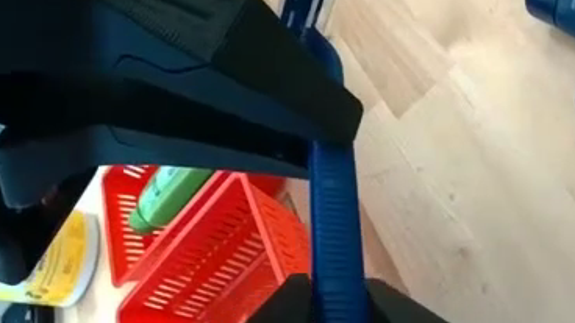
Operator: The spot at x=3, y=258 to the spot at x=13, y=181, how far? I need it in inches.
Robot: 1.6
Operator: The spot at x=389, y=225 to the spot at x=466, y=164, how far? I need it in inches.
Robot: 2.0
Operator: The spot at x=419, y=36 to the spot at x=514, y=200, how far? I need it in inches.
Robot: 4.7
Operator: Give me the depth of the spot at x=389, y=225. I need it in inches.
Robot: 10.8
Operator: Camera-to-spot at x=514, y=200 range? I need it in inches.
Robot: 9.0
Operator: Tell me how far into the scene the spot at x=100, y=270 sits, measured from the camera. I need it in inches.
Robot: 20.1
